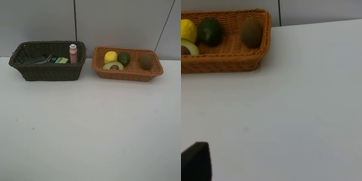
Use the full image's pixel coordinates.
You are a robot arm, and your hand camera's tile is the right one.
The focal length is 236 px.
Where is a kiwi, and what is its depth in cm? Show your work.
Position in the image: (252, 32)
Endpoints: (252, 17), (252, 48)
Size in pixels = 48 − 17 = 31 px
Real size ≈ 7.2 cm
Distance from the camera = focal length × real size / size in pixels = 236 × 7.2 / 31 = 54.8 cm
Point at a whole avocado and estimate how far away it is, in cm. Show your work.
Position in the image: (210, 31)
Endpoints: (209, 17), (209, 46)
Size in pixels = 46 − 17 = 29 px
Real size ≈ 6.9 cm
Distance from the camera = focal length × real size / size in pixels = 236 × 6.9 / 29 = 56.2 cm
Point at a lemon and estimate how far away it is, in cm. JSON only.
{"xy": [182, 30], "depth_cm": 55.7}
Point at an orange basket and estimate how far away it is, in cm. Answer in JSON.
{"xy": [220, 61], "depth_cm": 48.4}
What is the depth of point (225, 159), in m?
0.401
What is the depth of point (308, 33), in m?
0.636
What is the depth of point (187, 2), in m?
0.617
